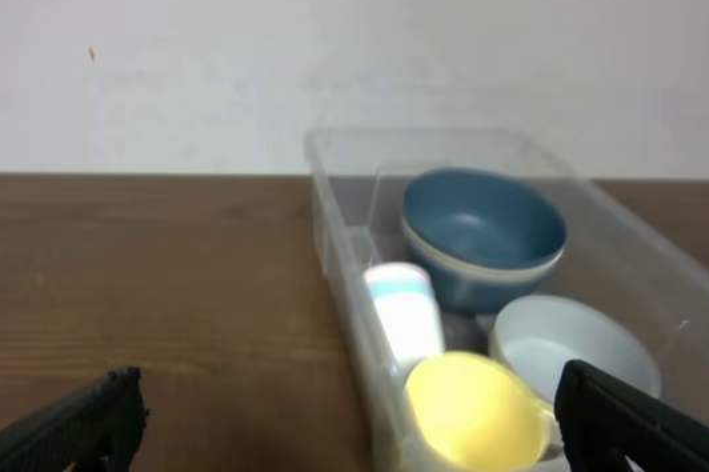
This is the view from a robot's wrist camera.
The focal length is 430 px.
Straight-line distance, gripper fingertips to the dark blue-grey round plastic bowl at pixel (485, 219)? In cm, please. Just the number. 43.7
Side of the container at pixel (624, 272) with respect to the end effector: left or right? right
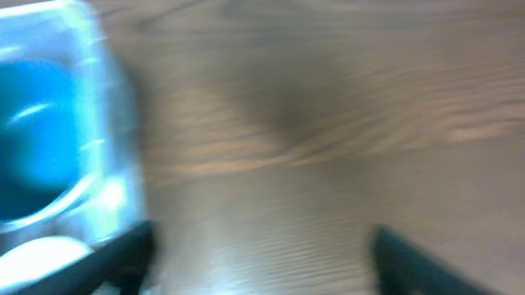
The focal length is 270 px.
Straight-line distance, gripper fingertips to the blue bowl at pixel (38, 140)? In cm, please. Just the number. 39.5
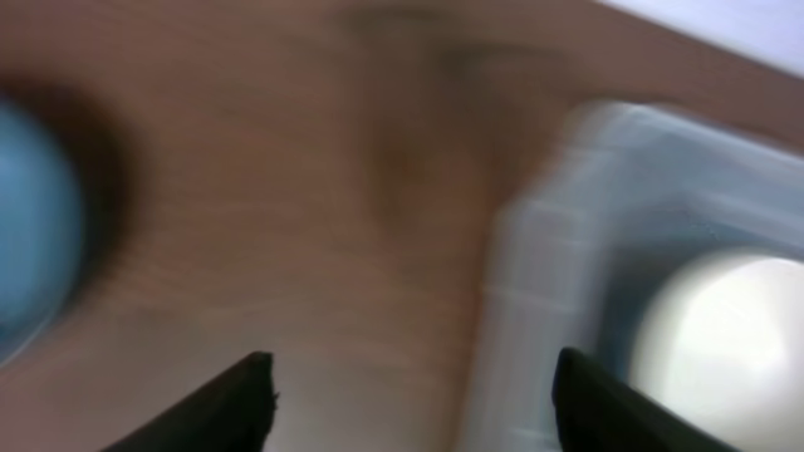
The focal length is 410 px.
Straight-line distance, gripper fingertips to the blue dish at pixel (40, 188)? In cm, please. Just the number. 31.0
